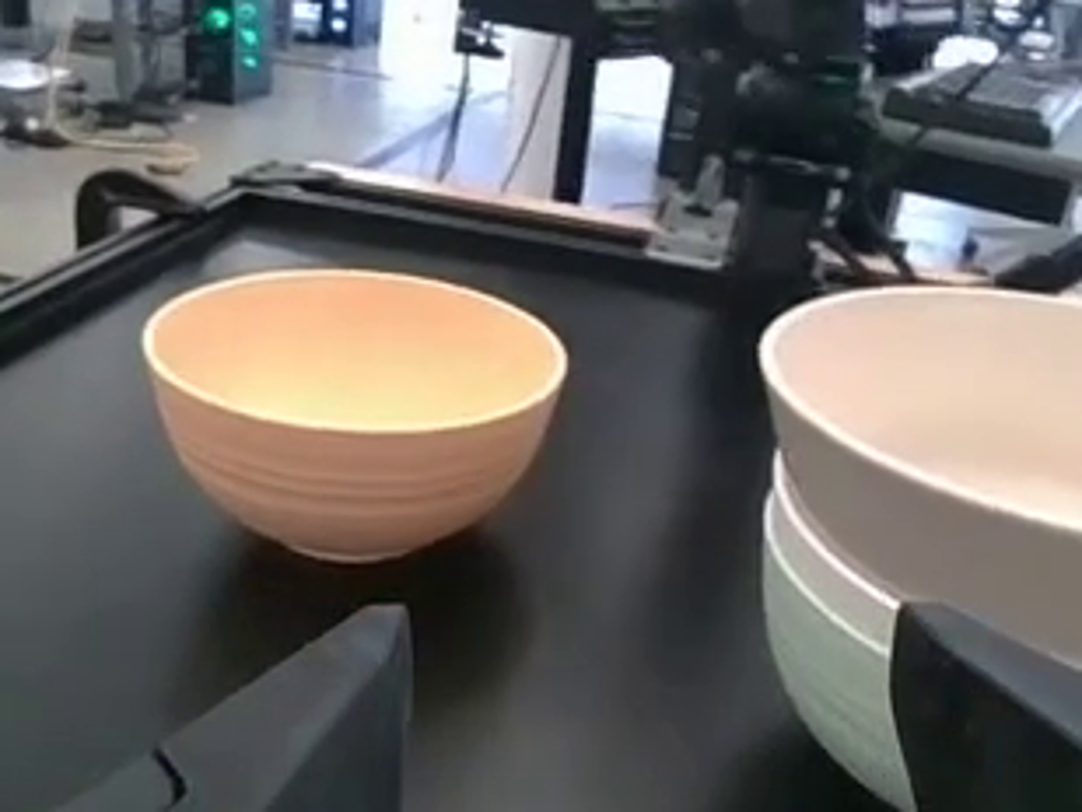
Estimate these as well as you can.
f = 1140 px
<question>The top bowl located at x=1080, y=470: which way does the beige-tan bowl located at x=355, y=383 have to move to get there, right or left? Answer in JSON.</question>
<answer>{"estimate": "right"}</answer>
<question>Considering only width, is the beige-tan bowl located at x=355, y=383 too wide to pass between fingers opened to 10 cm? Answer in JSON.</question>
<answer>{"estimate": true}</answer>
